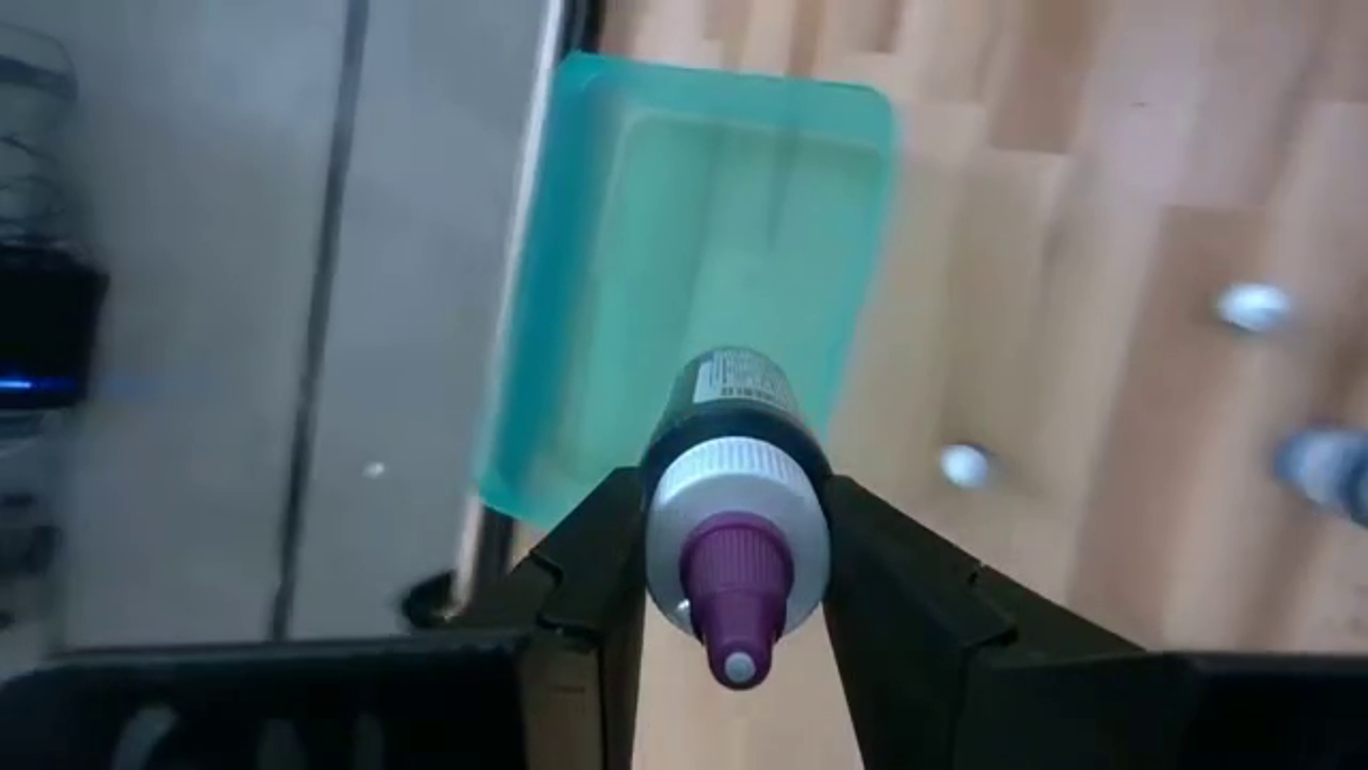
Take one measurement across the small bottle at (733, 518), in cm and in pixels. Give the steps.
True size ≈ 2.4 cm
Edge pixels: (648, 518), (824, 518)
Size in pixels = 824 − 648 = 176 px
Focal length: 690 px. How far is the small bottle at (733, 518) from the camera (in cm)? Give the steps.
Depth = focal length × true size ÷ size in pixels = 690 × 2.4 ÷ 176 = 9.4 cm
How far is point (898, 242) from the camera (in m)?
0.362
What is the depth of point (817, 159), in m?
0.378
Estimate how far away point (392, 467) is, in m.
1.656
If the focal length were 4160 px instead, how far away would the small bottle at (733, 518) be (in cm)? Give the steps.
Depth = focal length × true size ÷ size in pixels = 4160 × 2.4 ÷ 176 = 56.7 cm
